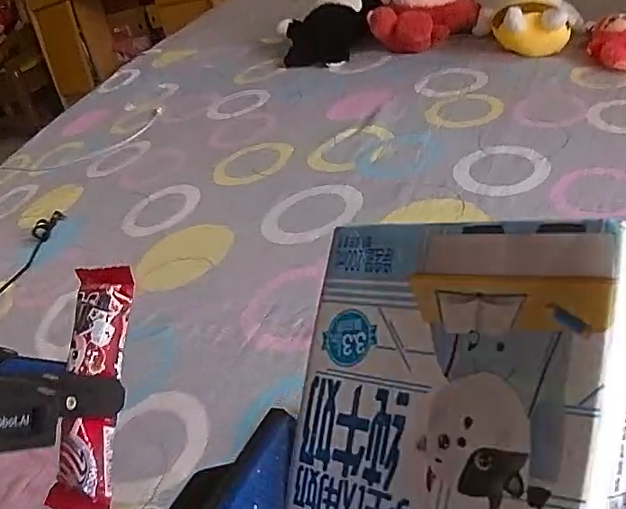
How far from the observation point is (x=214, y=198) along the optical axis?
2.203 ft

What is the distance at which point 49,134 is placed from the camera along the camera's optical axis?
1067 mm

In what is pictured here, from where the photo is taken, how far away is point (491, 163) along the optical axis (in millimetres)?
592

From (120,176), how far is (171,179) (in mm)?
109

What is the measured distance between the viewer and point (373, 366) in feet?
0.323

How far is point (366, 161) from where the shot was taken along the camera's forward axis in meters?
0.652

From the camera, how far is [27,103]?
2332 mm

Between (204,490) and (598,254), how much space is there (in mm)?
76

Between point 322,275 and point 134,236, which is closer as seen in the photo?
point 322,275

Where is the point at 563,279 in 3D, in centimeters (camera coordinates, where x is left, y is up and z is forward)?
(-3.8, -0.4, 7.8)

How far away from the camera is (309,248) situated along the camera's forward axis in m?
0.547

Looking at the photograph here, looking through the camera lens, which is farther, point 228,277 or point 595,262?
point 228,277

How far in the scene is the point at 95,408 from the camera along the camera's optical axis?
222mm

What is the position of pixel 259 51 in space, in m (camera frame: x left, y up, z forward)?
(0.129, 0.414, 1.101)

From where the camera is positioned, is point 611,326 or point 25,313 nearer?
point 611,326

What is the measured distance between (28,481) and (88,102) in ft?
3.105

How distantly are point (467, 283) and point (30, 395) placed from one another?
0.149m

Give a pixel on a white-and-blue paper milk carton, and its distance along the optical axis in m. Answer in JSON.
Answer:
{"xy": [475, 452], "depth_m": 0.080}
